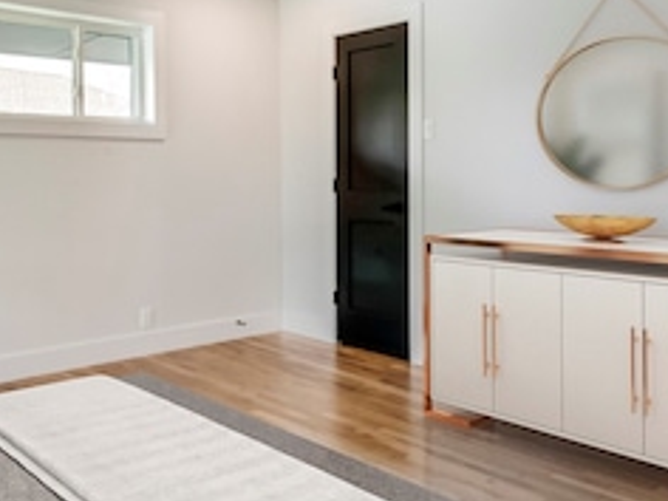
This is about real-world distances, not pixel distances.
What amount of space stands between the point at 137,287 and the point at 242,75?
1645 mm

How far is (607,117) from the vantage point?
12.4ft

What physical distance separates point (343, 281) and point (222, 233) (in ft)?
2.90

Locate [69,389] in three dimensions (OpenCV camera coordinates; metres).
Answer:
(-0.83, 0.42, 2.31)

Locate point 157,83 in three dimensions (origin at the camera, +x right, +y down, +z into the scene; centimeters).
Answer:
(-114, -107, 464)

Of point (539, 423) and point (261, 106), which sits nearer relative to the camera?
point (539, 423)

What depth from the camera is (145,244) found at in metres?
4.71

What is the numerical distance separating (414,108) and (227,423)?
291 cm

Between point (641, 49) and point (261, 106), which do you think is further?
point (261, 106)

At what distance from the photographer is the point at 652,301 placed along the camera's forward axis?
3038 mm

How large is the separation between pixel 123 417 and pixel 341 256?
3171 mm

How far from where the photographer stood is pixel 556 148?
13.0 feet

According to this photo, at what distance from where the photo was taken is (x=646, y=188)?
372 cm

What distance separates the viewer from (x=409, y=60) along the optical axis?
15.1 ft

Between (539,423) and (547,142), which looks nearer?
(539,423)

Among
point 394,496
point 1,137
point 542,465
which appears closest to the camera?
point 394,496

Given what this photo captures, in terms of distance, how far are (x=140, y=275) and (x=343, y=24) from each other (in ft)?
6.93

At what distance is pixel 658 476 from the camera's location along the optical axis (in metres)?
3.20

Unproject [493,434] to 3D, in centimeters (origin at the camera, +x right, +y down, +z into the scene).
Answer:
(68, 79, 359)

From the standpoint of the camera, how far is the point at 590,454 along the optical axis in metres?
3.39

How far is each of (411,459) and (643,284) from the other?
1131mm

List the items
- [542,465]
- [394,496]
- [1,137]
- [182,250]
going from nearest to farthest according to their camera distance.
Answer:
[394,496] → [542,465] → [1,137] → [182,250]

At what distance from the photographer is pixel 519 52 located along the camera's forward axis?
4.07 metres
